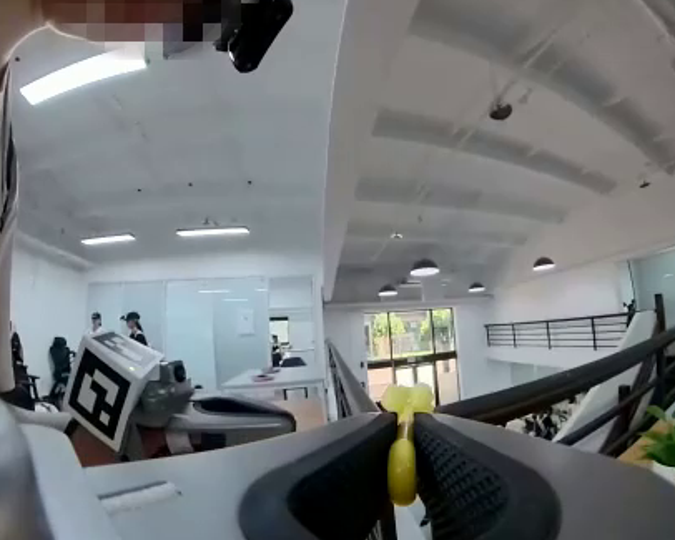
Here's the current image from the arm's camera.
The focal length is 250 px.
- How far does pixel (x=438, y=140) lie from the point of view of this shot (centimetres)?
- 304.8 centimetres.
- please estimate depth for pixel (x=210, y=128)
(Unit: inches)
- 116.9 inches.
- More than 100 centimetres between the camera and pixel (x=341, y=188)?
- Yes.
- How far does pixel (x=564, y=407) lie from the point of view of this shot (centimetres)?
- 384.6 centimetres.
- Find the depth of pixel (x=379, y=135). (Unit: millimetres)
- 3006 millimetres.
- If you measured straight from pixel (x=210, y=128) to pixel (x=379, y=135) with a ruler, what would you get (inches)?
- 84.0 inches.
